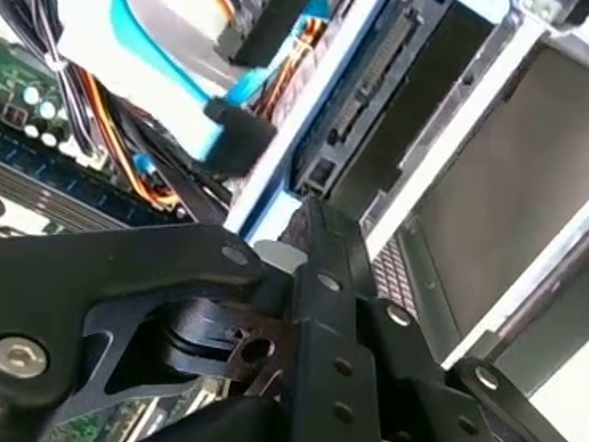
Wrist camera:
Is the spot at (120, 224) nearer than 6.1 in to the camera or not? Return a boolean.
false
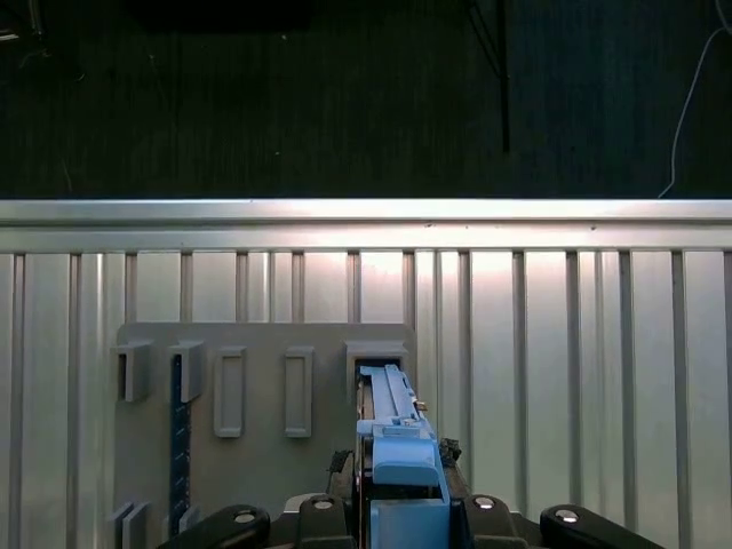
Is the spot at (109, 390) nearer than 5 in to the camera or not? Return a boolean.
false
